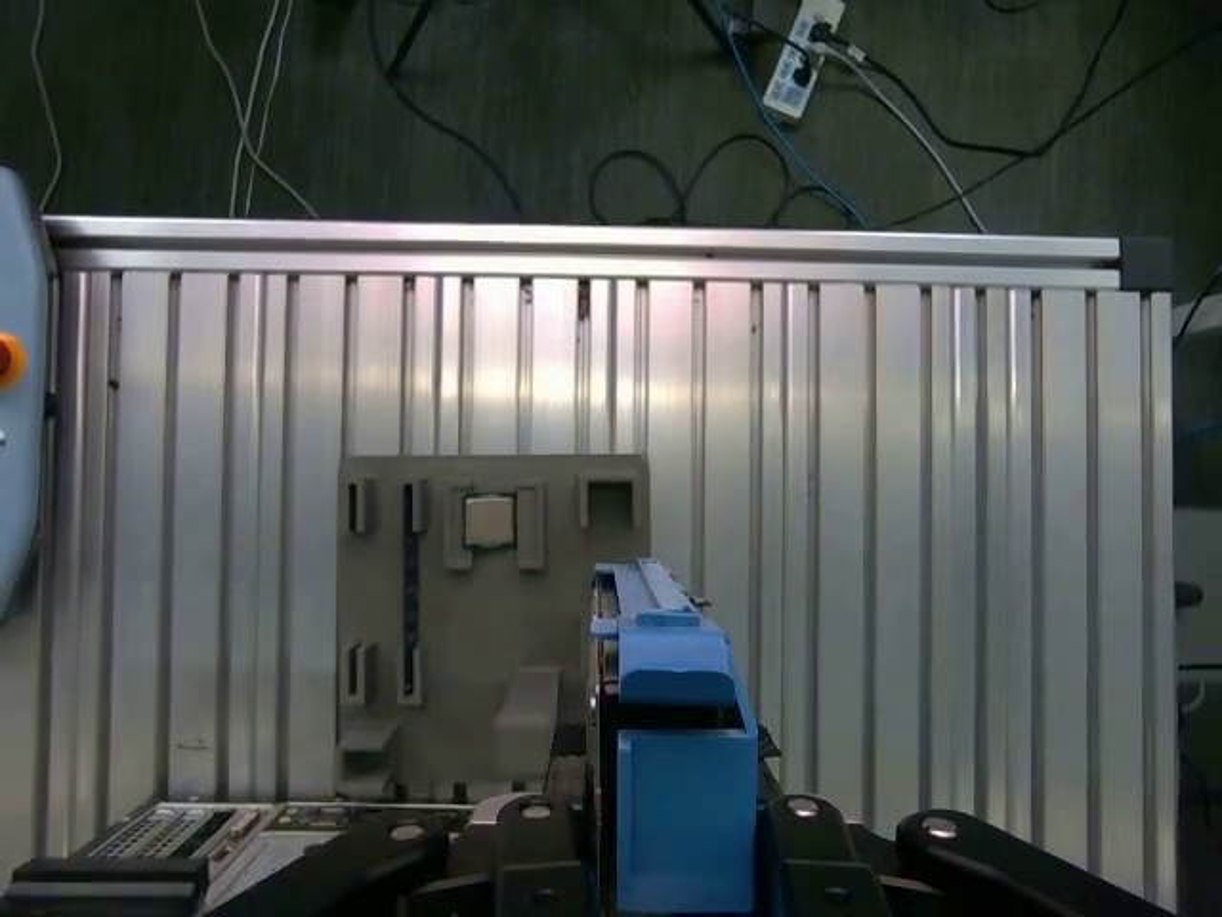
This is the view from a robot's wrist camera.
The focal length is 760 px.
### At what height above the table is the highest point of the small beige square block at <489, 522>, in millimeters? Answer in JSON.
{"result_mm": 20}

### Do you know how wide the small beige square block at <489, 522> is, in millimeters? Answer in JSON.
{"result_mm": 32}

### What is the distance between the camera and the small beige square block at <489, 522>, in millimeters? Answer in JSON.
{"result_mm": 499}

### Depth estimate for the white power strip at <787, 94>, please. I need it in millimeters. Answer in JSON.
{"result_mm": 1378}

